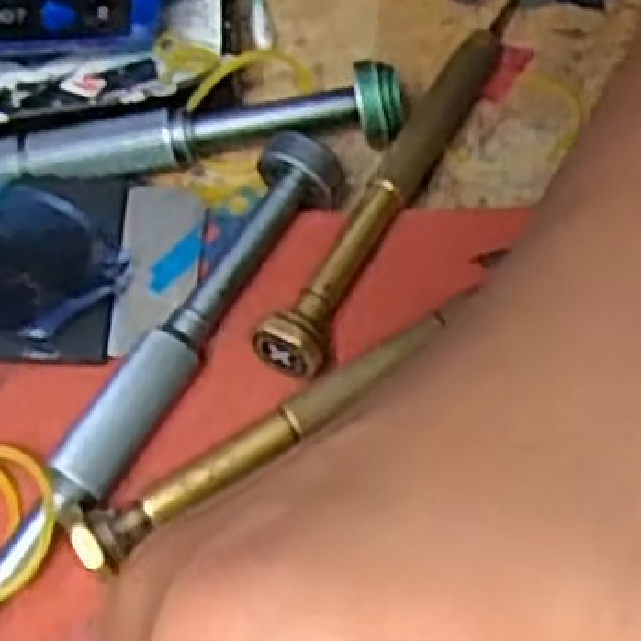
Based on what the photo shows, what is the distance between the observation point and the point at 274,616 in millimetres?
135

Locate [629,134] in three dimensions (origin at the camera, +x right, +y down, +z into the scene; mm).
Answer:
(47, -28, 188)

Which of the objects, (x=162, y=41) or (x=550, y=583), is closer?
(x=550, y=583)

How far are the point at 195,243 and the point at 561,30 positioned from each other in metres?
0.097

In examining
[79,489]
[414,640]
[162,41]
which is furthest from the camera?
[162,41]

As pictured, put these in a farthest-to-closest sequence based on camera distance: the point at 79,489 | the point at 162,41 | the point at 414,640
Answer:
the point at 162,41 → the point at 79,489 → the point at 414,640

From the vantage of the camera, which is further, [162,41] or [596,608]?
[162,41]

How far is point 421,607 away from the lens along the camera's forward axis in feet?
0.447

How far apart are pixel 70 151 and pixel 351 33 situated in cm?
6.9

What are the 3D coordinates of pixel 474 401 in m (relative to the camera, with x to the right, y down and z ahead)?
(0.019, 0.010, 0.155)

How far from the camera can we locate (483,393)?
6.12 inches

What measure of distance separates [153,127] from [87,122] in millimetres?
14

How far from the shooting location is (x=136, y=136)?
0.263m

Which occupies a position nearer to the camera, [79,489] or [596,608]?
[596,608]

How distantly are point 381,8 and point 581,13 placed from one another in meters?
0.046

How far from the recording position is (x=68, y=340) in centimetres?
24.5

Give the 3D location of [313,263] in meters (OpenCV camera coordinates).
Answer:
(-0.001, -0.011, 0.253)

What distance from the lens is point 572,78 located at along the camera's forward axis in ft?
0.900

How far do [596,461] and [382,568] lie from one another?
0.093 ft

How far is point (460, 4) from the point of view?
0.287m

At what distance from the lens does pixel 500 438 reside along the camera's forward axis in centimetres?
15.0

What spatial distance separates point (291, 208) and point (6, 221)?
0.184 ft

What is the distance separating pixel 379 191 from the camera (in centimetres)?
25.1
